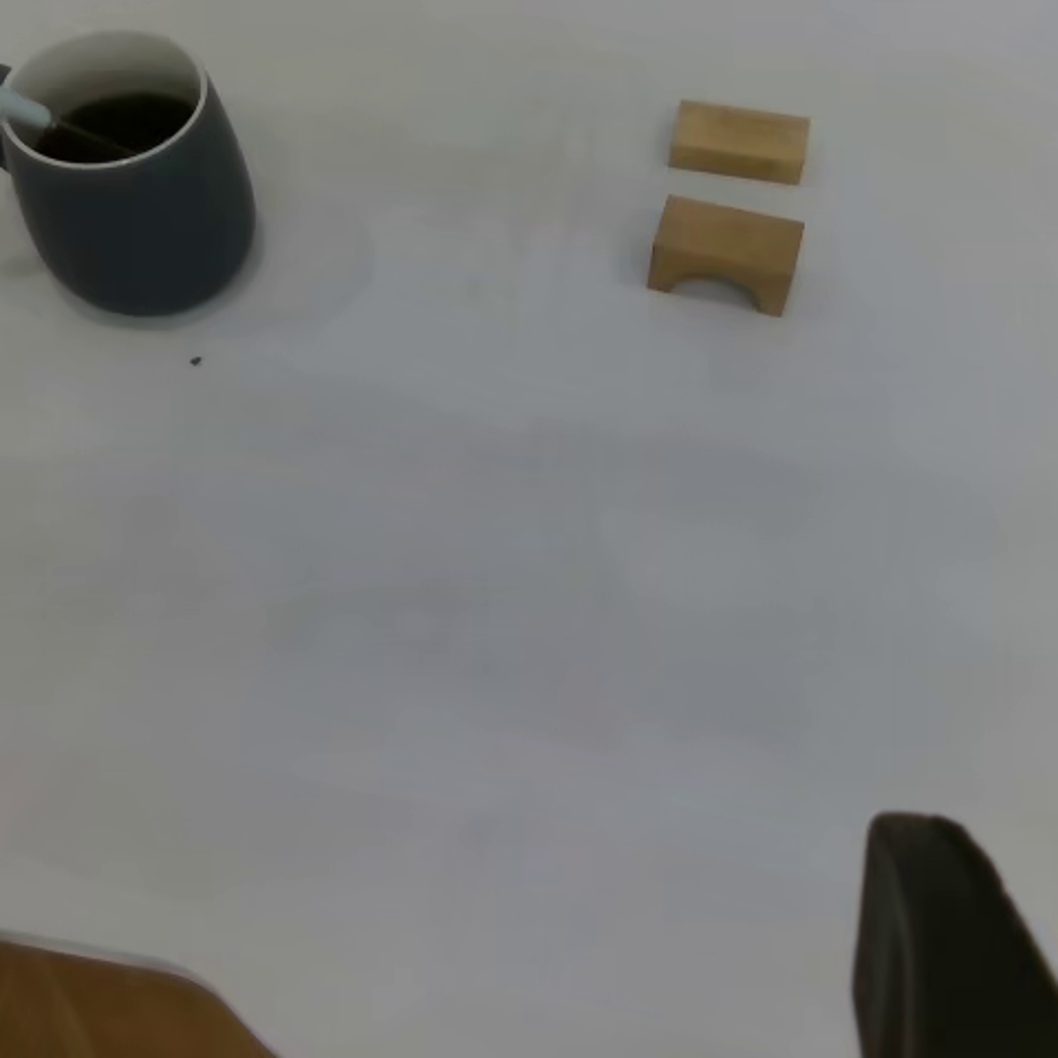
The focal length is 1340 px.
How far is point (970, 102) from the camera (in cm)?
64.1
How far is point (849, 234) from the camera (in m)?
0.601
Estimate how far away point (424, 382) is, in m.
0.560
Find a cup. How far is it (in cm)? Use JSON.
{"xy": [128, 210], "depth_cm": 51.6}
